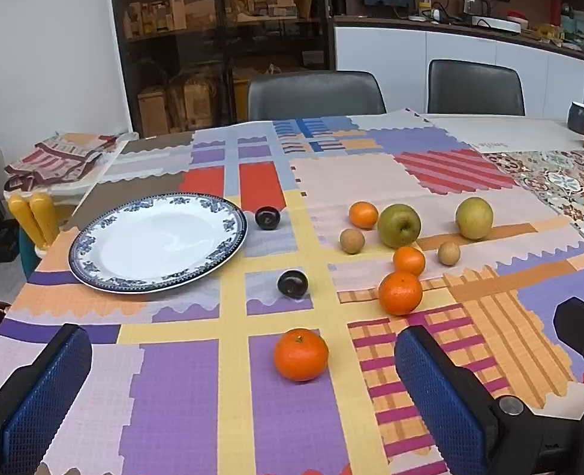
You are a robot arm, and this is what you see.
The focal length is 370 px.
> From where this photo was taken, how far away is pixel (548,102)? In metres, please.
~1.49 m
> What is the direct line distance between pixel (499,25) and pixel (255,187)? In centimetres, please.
~149 cm
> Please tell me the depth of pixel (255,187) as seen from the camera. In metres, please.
~0.55 m
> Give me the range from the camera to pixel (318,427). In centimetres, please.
~24 cm
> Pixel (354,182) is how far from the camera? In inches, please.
~22 in
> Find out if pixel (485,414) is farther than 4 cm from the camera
yes
